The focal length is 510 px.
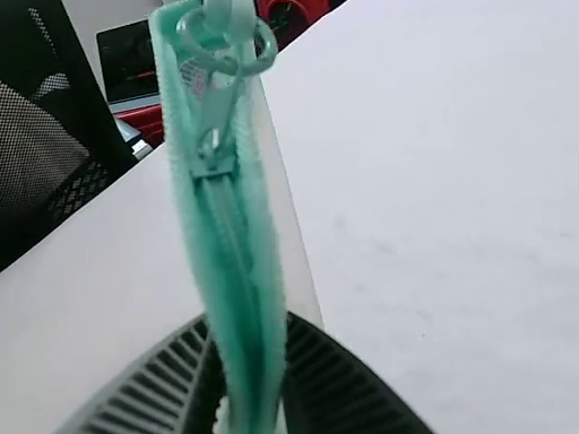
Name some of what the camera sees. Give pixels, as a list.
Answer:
- zipper band (238,284)

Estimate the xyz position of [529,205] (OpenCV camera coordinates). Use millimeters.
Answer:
(137, -7, 298)

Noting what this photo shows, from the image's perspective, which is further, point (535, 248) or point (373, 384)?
point (535, 248)

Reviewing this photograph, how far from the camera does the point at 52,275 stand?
0.37 meters

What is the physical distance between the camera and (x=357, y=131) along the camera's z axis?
0.38m

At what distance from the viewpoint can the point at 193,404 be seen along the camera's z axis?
0.10 meters

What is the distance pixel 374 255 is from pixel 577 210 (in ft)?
0.37

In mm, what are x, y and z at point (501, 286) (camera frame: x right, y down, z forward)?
(110, 36, 270)

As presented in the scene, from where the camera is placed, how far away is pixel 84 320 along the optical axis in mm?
329

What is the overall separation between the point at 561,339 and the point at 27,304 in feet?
1.08

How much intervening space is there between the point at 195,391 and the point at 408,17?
0.44 m

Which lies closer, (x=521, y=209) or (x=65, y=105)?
(x=521, y=209)

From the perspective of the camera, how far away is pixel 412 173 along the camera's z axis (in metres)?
0.34

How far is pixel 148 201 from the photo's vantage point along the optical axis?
0.39m

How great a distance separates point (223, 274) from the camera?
0.11 metres

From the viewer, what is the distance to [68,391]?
0.30 meters

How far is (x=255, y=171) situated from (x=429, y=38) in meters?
0.38

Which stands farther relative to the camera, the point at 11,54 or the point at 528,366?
the point at 11,54
